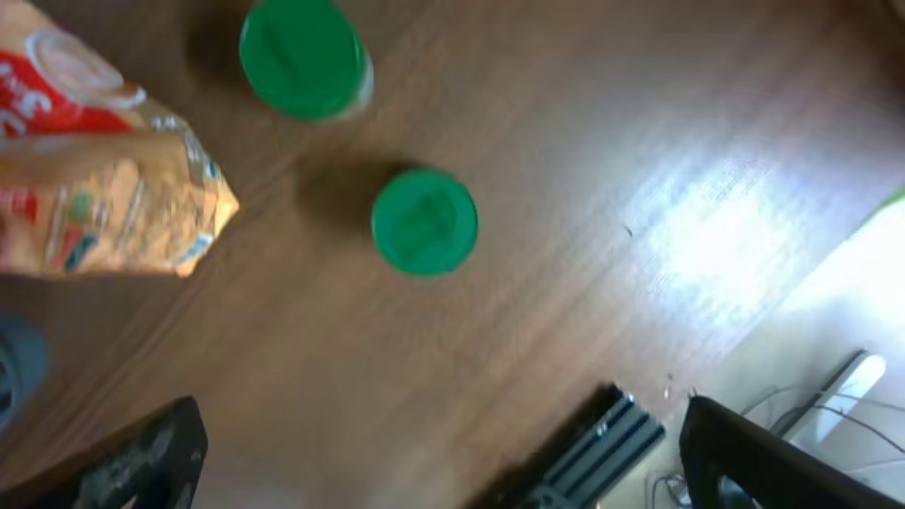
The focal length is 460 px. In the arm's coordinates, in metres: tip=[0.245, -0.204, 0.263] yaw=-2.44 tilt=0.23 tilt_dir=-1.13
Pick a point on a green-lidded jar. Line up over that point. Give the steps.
Green-lidded jar: pixel (426, 211)
Where the gripper would land: (430, 247)
Gap right in the picture: about -0.003 m
Gap up in the picture: about 0.022 m
Picture right, in the arm's axes = (cos(yaw), sin(yaw)) = (cos(-2.44), sin(-2.44)) = (-0.764, -0.645)
Picture up, in the arm's axes = (-sin(yaw), cos(yaw)) = (0.645, -0.764)
Move = gap right * picture right + gap up * picture up = -0.003 * (-0.764, -0.645) + 0.022 * (0.645, -0.764) = (0.016, -0.015) m
Target = tip + move = (0.245, -0.204) + (0.016, -0.015) = (0.261, -0.219) m
Length of the move = sqrt(0.016^2 + (-0.015)^2) = 0.022 m
Lined up before the move (within 0.02 m)? 0.022 >= 0.02, so no
